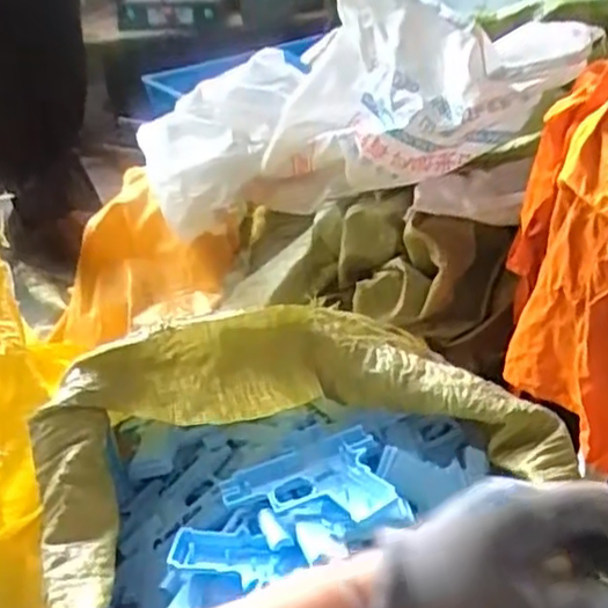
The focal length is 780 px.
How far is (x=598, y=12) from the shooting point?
1.41m

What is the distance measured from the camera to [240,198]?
55.15 inches

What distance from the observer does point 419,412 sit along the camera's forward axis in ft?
2.40

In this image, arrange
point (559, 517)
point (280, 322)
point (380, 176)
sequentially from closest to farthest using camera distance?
point (559, 517) < point (280, 322) < point (380, 176)

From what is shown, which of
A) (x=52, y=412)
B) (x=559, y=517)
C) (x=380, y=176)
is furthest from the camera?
(x=380, y=176)

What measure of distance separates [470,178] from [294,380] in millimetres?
614

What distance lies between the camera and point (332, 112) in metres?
1.28

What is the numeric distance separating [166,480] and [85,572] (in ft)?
0.59

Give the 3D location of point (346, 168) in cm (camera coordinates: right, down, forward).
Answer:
(6.7, -20.7, 123.3)

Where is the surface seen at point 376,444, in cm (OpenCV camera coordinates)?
(6.9, 13.2, 72.9)

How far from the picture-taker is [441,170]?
1.20m

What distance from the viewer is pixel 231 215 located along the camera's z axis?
143.7cm

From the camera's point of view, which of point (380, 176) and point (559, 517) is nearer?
point (559, 517)

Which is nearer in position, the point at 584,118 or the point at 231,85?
the point at 584,118

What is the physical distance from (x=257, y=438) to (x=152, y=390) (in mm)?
128

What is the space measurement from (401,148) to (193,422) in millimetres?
555

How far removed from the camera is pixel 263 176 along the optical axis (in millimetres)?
1369

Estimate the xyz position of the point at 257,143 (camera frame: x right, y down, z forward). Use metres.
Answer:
(-0.076, -0.269, 1.364)

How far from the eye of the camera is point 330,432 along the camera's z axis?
743mm

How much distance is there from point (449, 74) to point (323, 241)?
0.31m

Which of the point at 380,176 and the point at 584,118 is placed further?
the point at 380,176

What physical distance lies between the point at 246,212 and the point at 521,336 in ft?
1.93

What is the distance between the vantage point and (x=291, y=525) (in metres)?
0.67
